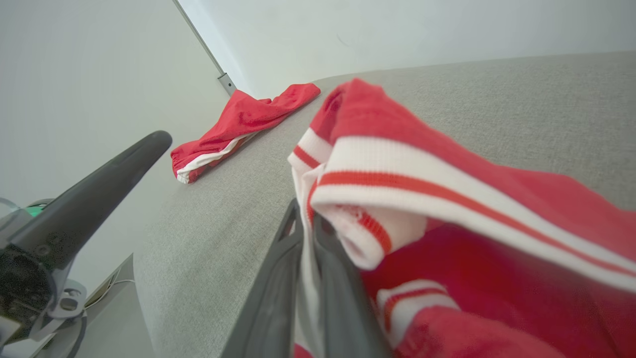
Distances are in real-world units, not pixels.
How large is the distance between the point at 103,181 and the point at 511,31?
0.51 m

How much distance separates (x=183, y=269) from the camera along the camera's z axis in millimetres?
245

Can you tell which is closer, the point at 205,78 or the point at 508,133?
the point at 508,133

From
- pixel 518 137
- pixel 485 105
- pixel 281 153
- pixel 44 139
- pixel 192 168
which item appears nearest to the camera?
pixel 518 137

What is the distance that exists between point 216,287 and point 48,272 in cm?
11.7

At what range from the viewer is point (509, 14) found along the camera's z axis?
341 millimetres

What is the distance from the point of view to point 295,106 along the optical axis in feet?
1.27

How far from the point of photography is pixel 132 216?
83.4 cm

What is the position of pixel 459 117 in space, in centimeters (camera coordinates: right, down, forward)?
(12.9, -5.5, 21.9)

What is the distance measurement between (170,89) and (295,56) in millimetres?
486

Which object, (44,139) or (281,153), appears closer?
(281,153)

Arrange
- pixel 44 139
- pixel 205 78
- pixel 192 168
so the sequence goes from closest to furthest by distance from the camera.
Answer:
pixel 192 168
pixel 44 139
pixel 205 78

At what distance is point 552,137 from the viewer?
0.16m

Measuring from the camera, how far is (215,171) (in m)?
0.37

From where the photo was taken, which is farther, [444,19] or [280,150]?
[444,19]

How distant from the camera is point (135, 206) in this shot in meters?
0.84

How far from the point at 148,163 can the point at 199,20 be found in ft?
3.30

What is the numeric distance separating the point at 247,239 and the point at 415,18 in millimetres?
471

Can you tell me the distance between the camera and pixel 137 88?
2.615 feet

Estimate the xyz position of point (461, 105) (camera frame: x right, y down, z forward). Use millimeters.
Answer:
(139, -71, 232)

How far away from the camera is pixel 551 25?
0.32 metres

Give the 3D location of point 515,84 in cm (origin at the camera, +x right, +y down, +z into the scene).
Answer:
(18.8, -8.9, 22.4)
